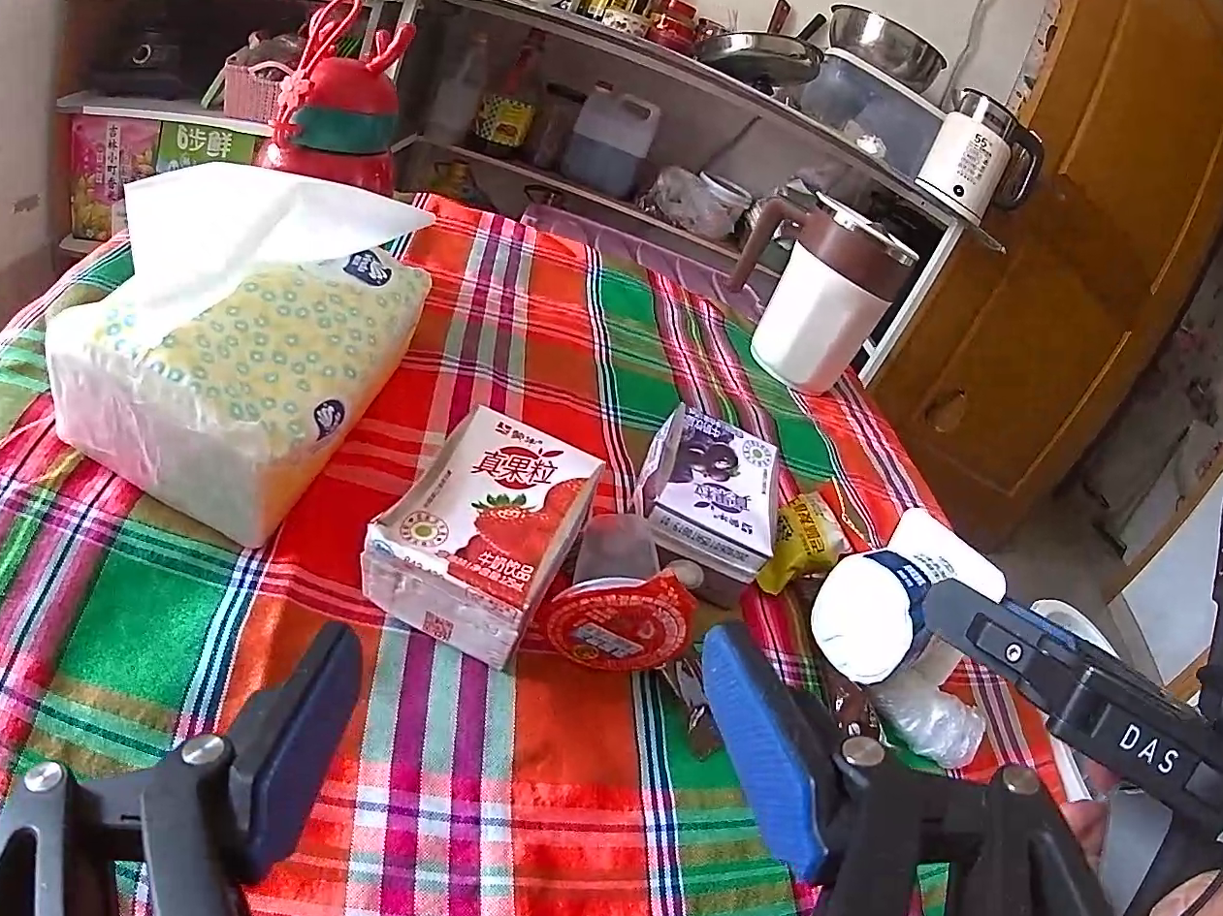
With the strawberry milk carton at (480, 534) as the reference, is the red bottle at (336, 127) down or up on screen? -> up
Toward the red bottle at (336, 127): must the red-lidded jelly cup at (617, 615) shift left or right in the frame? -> left
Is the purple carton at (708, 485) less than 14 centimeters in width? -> yep
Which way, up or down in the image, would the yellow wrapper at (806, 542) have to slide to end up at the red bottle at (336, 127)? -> up
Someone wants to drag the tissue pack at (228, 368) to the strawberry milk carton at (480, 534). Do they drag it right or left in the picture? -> right
